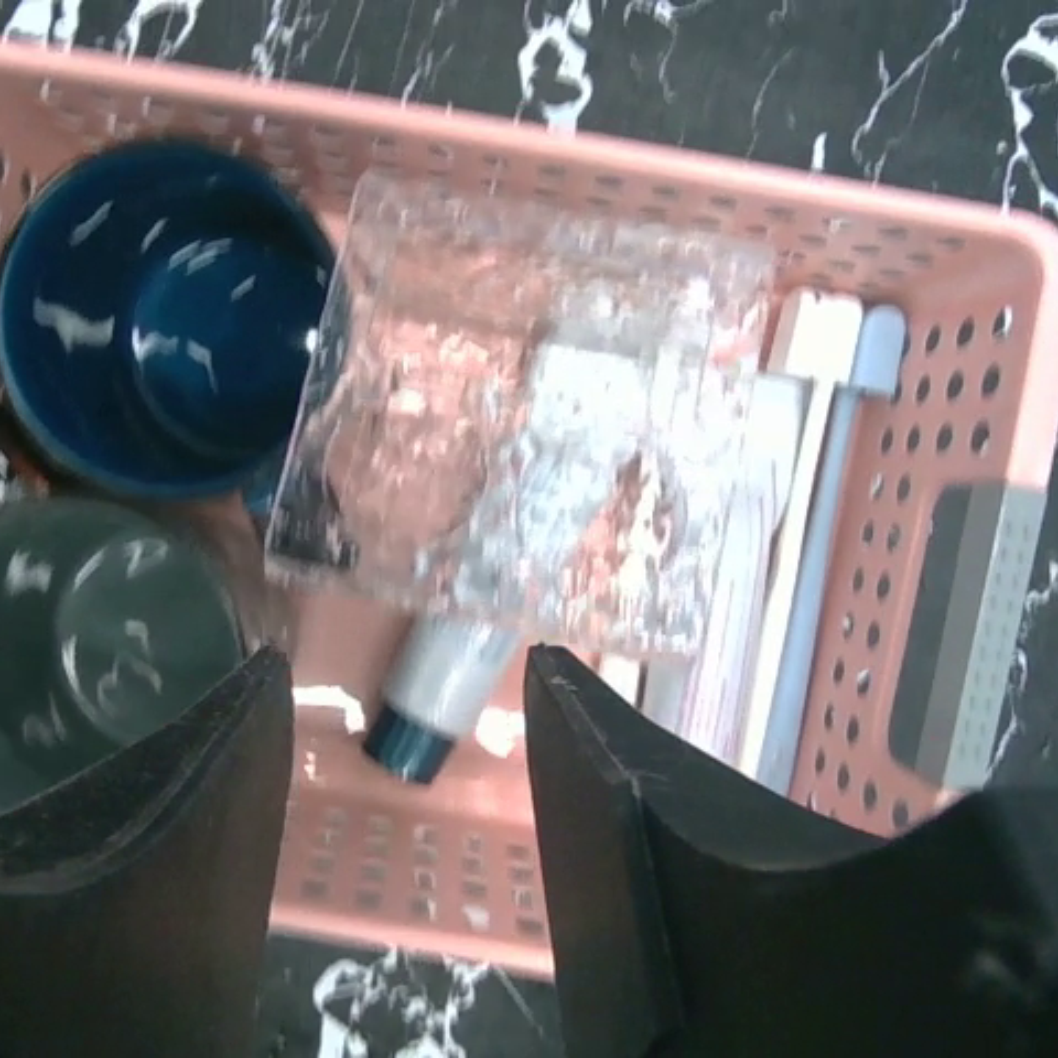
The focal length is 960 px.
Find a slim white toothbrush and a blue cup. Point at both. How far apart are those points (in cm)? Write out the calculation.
Slim white toothbrush: pixel (799, 527), depth ≈ 30.9 cm
Blue cup: pixel (157, 320), depth ≈ 30.7 cm
Offset across the image ≈ 21.8 cm
Depth offset = 30.9 - 30.7 = 0.2 cm
Straight-line distance = sqrt(offset across the image^2 + depth offset^2) = sqrt(21.8^2 + 0.2^2) = 21.8 cm
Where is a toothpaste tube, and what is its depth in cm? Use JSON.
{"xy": [437, 704], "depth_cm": 29.7}
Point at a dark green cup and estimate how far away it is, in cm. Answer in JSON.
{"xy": [69, 640], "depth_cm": 31.3}
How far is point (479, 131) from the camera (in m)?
0.233
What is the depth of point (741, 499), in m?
0.305
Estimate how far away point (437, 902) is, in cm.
26.5
